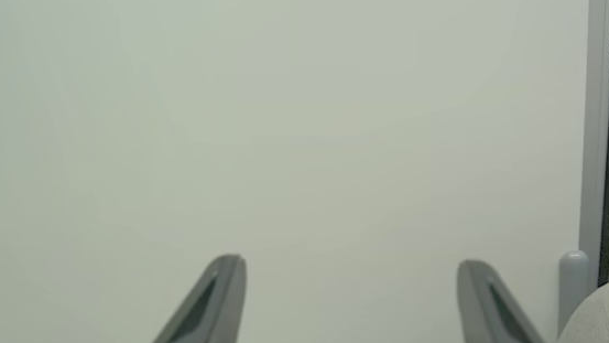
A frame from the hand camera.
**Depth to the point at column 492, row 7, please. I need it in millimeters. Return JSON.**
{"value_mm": 646}

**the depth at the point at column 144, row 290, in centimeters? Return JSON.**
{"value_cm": 84.3}

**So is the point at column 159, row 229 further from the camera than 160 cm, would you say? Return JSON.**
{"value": false}

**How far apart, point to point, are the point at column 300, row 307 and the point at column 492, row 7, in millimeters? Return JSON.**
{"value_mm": 488}

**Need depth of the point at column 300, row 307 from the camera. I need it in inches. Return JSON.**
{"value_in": 31.8}

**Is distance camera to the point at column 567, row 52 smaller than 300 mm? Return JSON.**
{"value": false}

